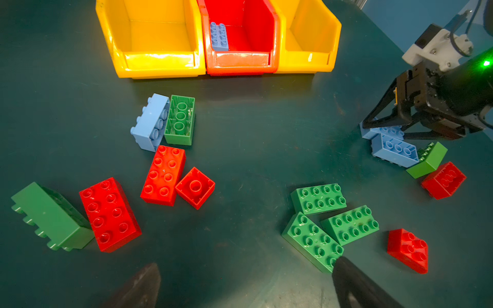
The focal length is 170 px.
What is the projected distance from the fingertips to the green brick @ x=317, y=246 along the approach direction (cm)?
7.4 centimetres

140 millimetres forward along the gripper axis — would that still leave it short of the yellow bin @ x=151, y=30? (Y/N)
Y

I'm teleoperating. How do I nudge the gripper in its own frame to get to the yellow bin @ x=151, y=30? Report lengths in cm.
16.1 centimetres to the left; 15.3 centimetres up; 32.2 centimetres forward

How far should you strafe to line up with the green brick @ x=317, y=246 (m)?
0.086 metres to the right

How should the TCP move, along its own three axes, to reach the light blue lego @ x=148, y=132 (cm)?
10.7 centimetres to the left; 3.1 centimetres up; 13.4 centimetres forward

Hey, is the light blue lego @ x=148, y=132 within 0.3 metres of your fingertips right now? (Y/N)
Y

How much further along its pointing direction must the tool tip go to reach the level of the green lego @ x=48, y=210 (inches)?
2.4 inches

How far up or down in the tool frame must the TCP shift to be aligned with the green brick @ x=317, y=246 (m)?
0.077 metres down

